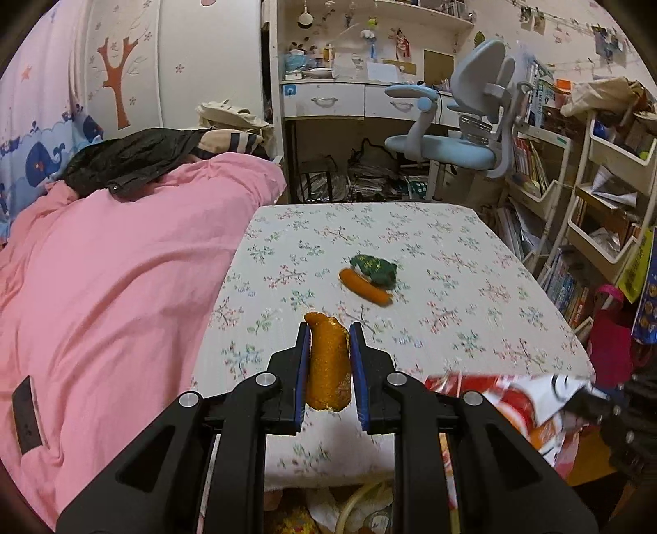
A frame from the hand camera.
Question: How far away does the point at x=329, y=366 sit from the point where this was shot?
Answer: 0.105 metres

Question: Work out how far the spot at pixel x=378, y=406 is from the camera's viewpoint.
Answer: 0.067 metres

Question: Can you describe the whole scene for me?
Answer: This is a lived-in bedroom with a pink-covered bed on the left, dark clothing lying on it, and a white desk with a light blue and grey chair at the back. Shelves on the right are packed with books and papers. In the middle, a gripper holds an orange-brown item above a floral-covered table, where a green item and another orange one lie.

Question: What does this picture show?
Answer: A black gripper holds an orange-brown object over a table with a floral cover in a cluttered bedroom, with a pink-covered bed on the left and a desk and chair behind.

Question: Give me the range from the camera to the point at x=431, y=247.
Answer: 0.421 metres

